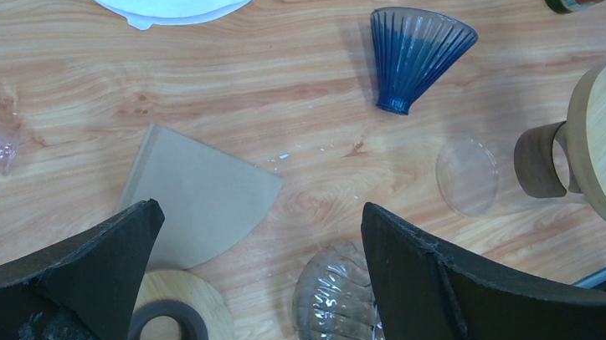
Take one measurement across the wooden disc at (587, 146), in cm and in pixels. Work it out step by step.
True span ≈ 8.5 cm
Opposite edges: (587, 73), (587, 199)
Span in the image = 199 − 73 = 126 px
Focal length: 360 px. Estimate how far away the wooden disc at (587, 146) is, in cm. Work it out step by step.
Distance = focal length × true span / span in the image = 360 × 8.5 / 126 = 24.3 cm
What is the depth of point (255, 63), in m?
0.318
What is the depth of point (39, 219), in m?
0.249
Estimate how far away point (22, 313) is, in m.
0.065
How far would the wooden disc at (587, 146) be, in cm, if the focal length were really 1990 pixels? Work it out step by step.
Distance = focal length × true span / span in the image = 1990 × 8.5 / 126 = 134.2 cm
